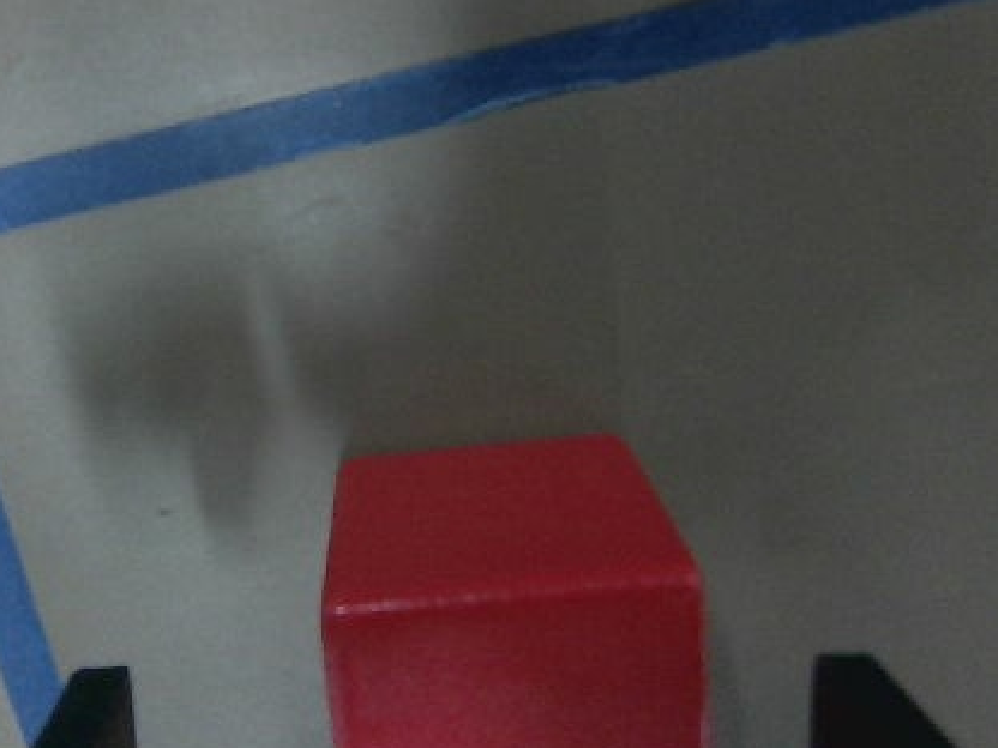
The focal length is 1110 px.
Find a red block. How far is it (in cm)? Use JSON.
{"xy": [512, 593], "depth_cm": 14.1}
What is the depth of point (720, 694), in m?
0.20
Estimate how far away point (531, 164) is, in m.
0.18
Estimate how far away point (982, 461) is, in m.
0.19
